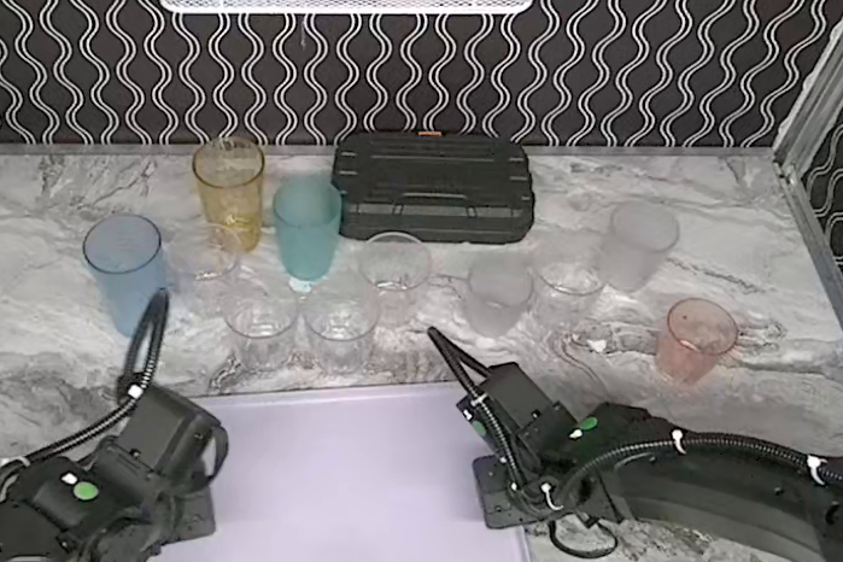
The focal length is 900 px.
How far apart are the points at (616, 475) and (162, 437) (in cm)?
32.1
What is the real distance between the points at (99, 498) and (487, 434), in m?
0.322
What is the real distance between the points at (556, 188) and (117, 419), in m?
0.728
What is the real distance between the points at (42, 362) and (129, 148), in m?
0.364
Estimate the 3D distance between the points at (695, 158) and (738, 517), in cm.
78.7
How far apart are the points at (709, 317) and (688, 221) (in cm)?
20.4
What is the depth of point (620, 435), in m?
0.652
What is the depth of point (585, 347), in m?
1.036
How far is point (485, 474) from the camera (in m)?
0.830
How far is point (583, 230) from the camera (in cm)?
114.8
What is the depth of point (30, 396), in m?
0.997
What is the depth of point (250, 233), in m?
1.090
